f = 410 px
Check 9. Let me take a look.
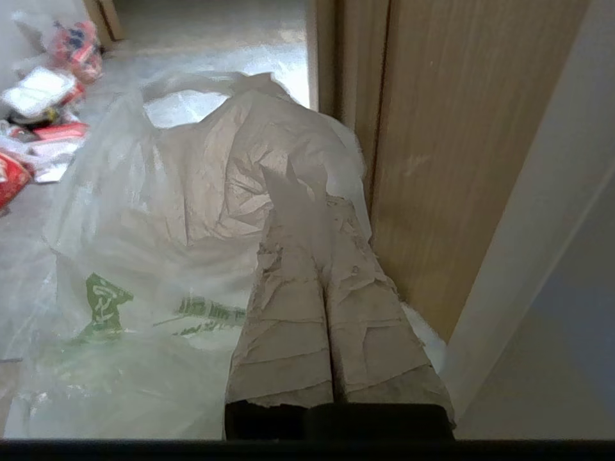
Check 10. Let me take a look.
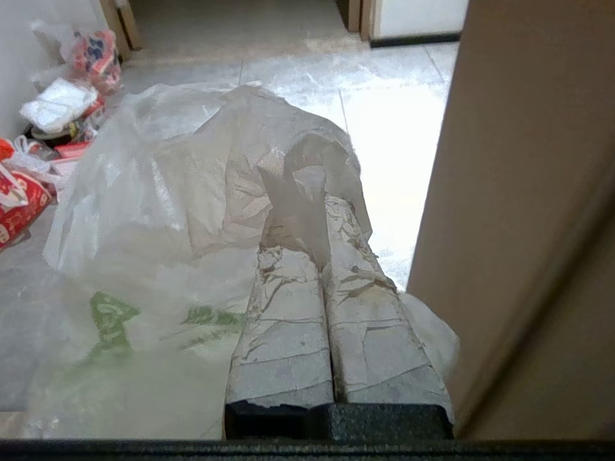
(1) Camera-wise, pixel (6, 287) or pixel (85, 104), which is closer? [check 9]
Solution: pixel (6, 287)
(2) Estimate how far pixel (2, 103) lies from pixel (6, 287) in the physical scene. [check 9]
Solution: 91.6 centimetres
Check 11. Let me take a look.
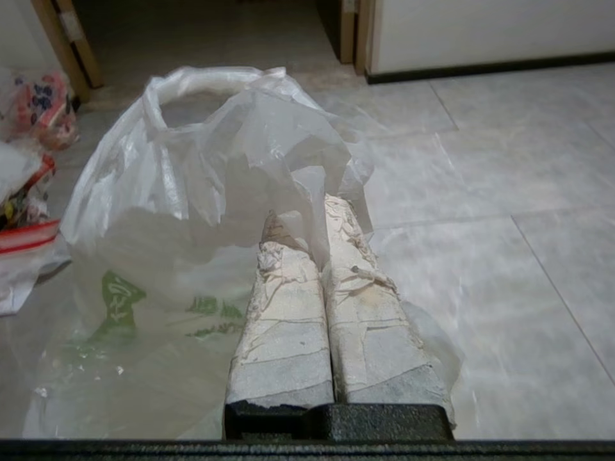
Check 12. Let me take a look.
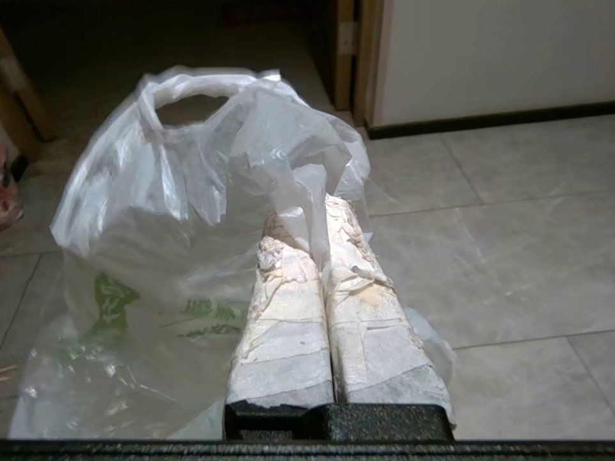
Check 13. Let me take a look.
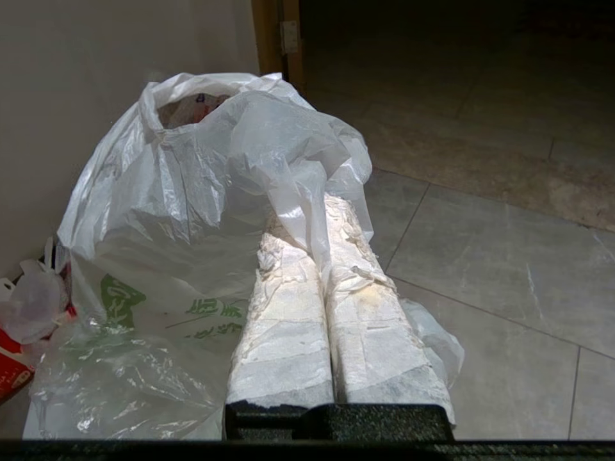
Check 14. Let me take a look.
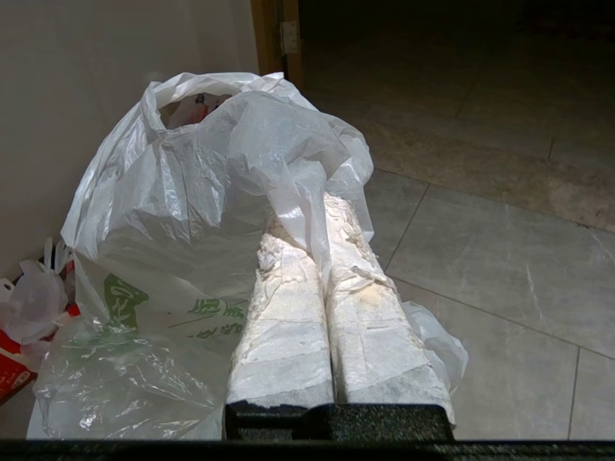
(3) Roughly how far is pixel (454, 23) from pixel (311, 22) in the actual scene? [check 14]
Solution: 71.6 centimetres
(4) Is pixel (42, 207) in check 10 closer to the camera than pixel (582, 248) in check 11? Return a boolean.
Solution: false
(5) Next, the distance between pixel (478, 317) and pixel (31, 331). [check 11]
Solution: 100.9 centimetres
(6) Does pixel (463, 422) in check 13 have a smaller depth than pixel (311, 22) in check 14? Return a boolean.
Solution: true
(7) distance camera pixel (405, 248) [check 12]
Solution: 106.9 centimetres
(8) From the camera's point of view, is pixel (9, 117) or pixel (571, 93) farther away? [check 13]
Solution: pixel (571, 93)
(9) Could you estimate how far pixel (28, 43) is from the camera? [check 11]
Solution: 140.9 centimetres
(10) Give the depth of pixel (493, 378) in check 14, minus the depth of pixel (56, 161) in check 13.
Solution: -15.6 centimetres
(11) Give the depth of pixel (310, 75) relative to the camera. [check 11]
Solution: 174.8 centimetres
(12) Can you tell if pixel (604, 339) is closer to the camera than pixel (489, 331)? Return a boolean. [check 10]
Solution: true
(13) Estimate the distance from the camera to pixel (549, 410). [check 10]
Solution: 25.6 centimetres
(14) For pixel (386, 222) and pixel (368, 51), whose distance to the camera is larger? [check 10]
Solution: pixel (368, 51)
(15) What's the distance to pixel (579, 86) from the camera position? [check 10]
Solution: 19.5 centimetres
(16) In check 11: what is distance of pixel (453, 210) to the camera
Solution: 114.5 centimetres
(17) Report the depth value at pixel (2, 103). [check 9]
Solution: 151.7 centimetres
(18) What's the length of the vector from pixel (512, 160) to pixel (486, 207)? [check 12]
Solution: 24.8 centimetres
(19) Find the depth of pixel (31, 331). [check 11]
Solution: 91.1 centimetres
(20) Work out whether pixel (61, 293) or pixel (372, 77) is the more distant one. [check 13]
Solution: pixel (372, 77)
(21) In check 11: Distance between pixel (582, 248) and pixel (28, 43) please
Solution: 184.6 centimetres
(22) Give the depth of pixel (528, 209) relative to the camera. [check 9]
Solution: 28.0 centimetres
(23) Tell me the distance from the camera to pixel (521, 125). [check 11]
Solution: 141.9 centimetres
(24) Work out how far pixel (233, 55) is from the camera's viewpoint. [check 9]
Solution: 192.4 centimetres
